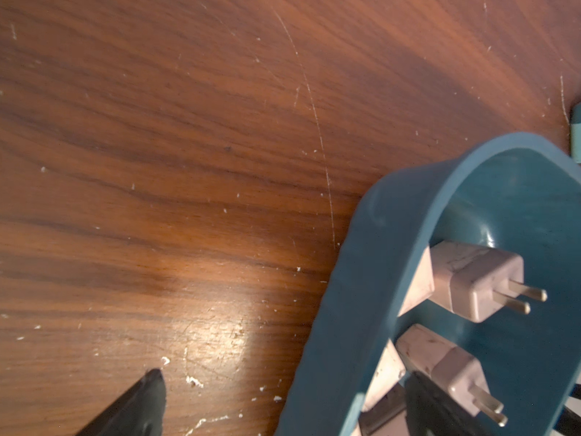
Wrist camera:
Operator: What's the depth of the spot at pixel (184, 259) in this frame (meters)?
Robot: Somewhere near 0.121 meters.
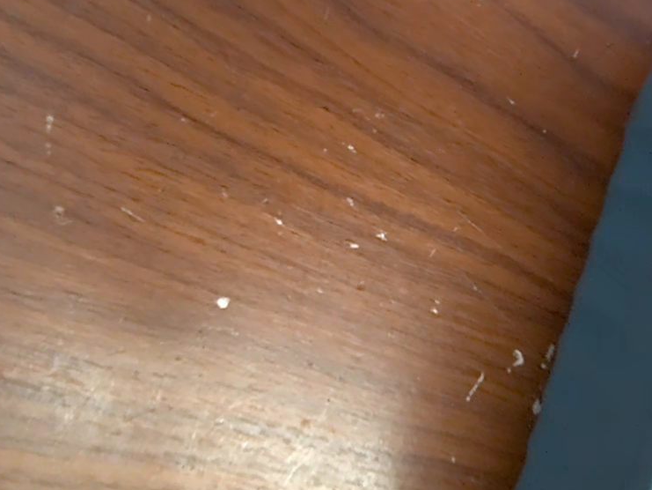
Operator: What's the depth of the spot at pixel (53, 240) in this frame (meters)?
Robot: Somewhere near 0.151 meters.
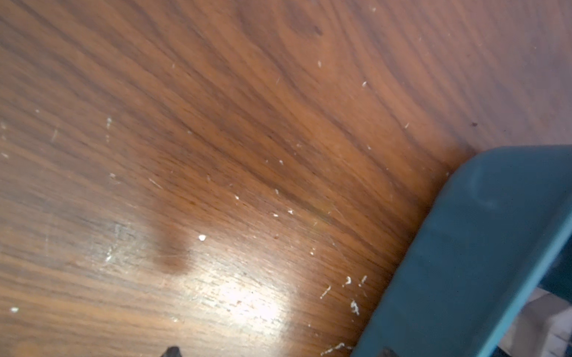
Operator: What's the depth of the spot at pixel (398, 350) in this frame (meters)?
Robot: Somewhere near 0.123 meters.
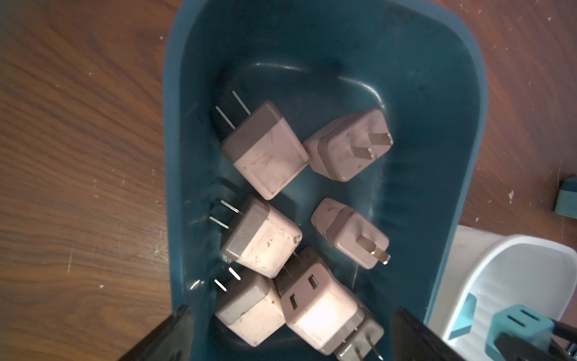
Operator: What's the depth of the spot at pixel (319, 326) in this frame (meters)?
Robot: Somewhere near 0.128 meters.
